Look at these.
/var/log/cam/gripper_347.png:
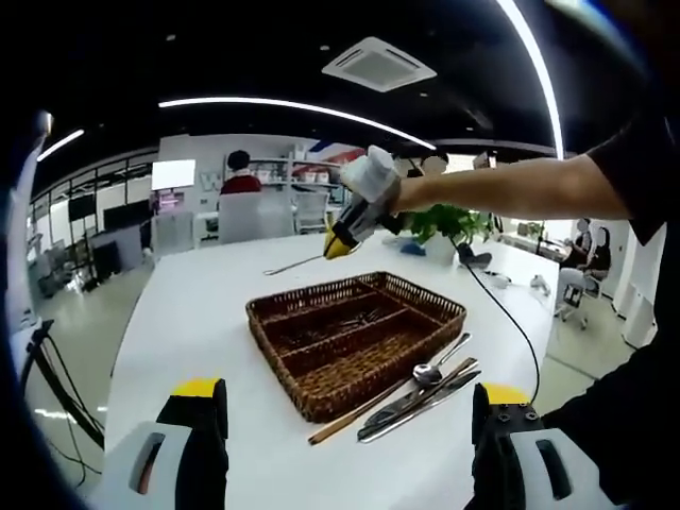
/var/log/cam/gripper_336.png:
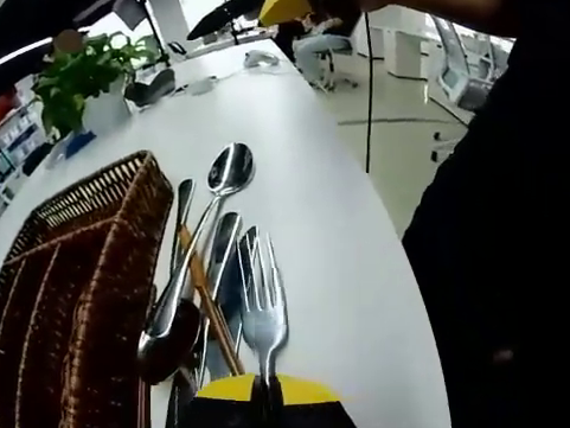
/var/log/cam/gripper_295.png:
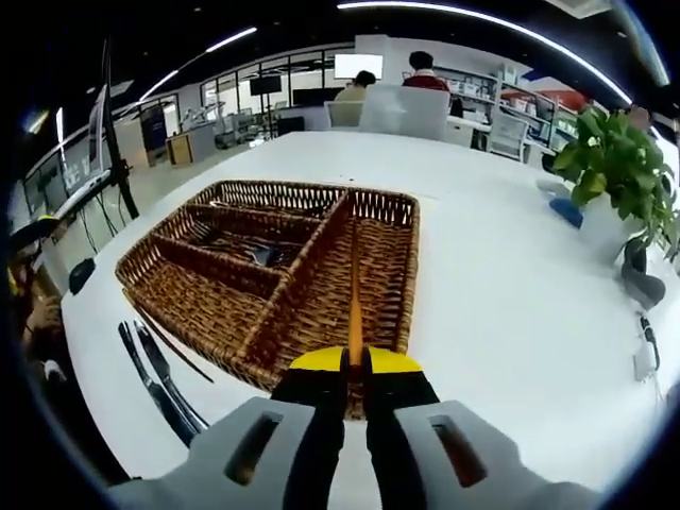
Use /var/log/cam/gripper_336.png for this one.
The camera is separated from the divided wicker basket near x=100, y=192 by 236 millimetres.
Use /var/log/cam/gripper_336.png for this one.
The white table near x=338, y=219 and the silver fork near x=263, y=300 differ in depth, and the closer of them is the silver fork.
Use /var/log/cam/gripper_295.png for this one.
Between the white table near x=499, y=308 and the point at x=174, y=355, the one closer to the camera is the point at x=174, y=355.
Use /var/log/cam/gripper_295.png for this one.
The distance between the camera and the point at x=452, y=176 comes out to 496 millimetres.
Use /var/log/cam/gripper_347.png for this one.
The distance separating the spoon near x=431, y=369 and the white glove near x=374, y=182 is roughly 282 millimetres.
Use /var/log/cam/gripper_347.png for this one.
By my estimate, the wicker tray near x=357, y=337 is 341 millimetres from the camera.
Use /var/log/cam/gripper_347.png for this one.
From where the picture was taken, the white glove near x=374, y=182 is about 294 millimetres away.
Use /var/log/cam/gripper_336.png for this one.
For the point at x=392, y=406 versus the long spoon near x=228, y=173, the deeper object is the long spoon near x=228, y=173.
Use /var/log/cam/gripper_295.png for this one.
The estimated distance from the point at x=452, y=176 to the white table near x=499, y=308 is 393 millimetres.
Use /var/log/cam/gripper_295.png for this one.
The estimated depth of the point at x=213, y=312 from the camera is 187 millimetres.
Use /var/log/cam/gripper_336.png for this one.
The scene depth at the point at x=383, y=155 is 1424 millimetres.
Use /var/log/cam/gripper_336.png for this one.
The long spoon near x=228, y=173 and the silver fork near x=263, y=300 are 127 millimetres apart.
